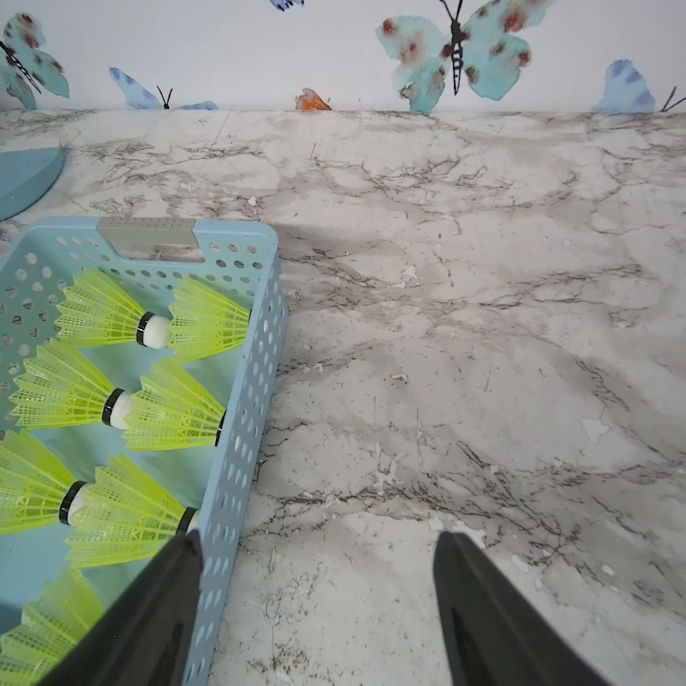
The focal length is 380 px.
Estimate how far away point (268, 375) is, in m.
0.27
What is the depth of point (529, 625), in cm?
6.9
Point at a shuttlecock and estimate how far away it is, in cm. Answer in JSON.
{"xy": [104, 318], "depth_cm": 29.7}
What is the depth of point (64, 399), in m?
0.27
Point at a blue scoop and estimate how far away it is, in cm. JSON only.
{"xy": [20, 182], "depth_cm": 46.6}
